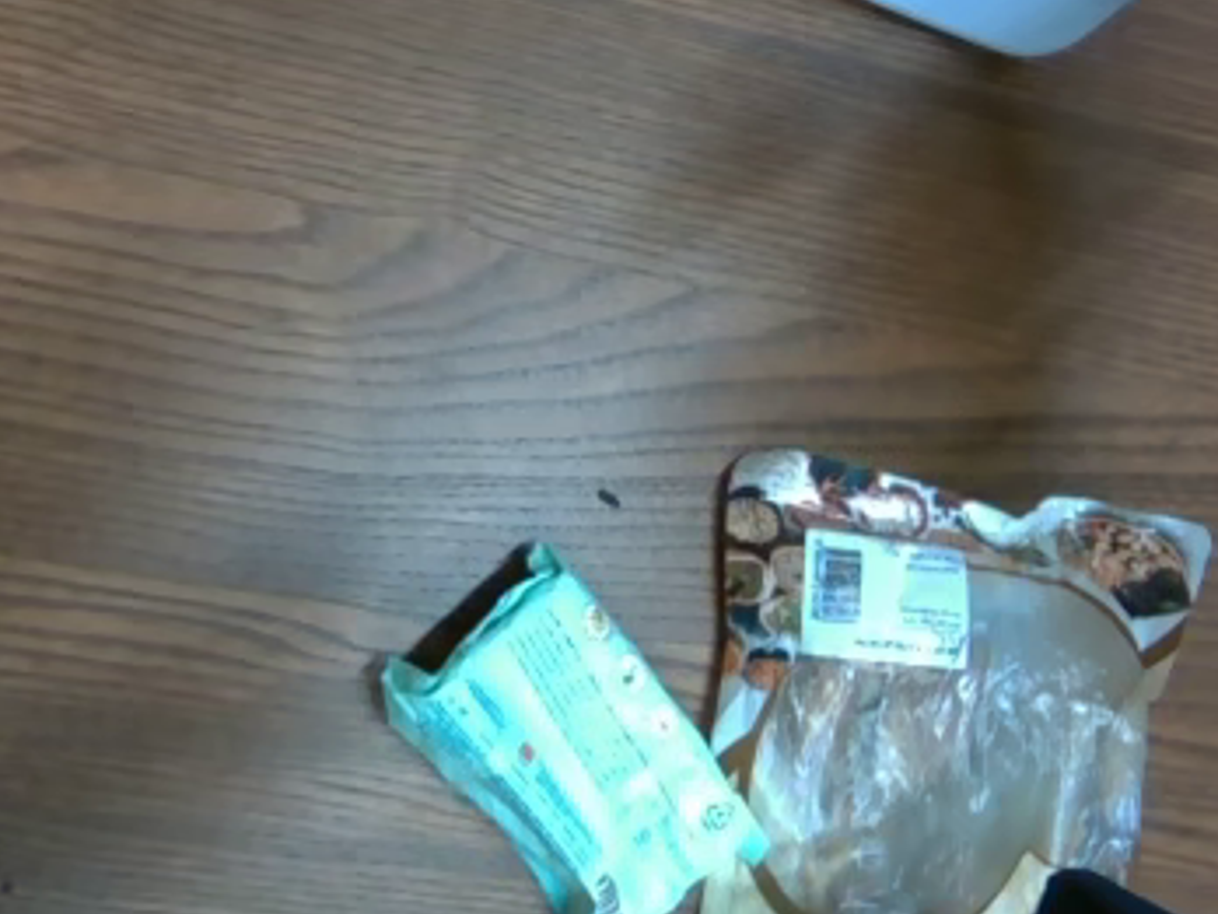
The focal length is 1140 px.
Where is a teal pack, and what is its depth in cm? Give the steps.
Position in the image: (551, 726)
Endpoints: (493, 818), (664, 691)
Apparent size = √((664 - 493)² + (818 - 691)²) = 213 px
Physical size ≈ 6.5 cm
Distance = focal length × physical size / apparent size = 1140 × 6.5 / 213 = 34.8 cm
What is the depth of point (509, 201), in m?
0.368
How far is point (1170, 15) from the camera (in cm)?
41.9
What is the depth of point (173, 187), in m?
0.347
